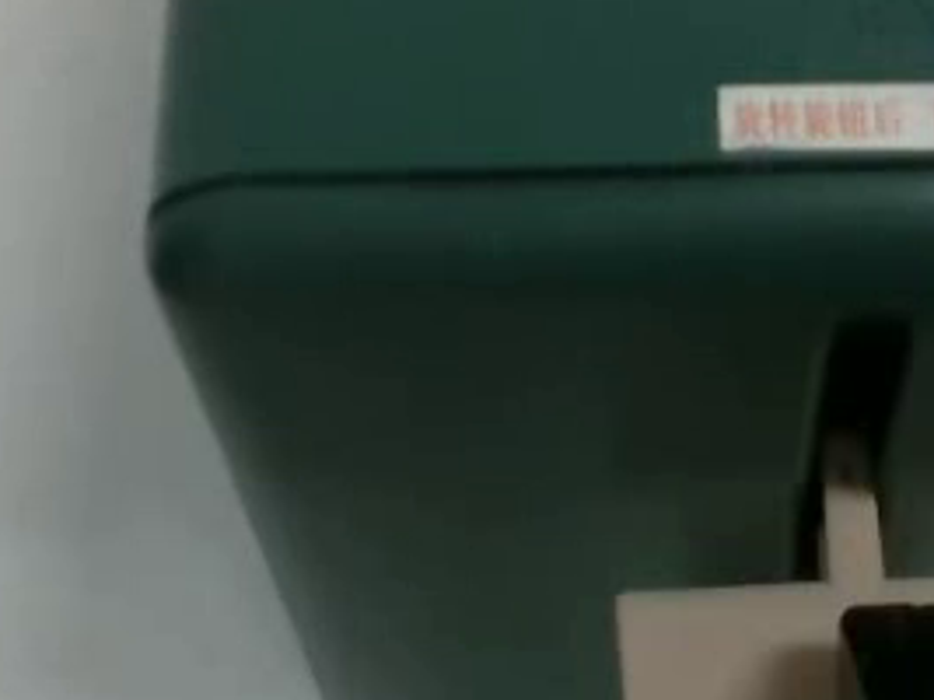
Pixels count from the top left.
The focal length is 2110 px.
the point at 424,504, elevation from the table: 11 cm
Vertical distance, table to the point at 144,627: 0 cm
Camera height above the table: 30 cm
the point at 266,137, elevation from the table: 16 cm
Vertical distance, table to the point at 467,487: 11 cm
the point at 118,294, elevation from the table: 0 cm
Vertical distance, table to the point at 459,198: 16 cm
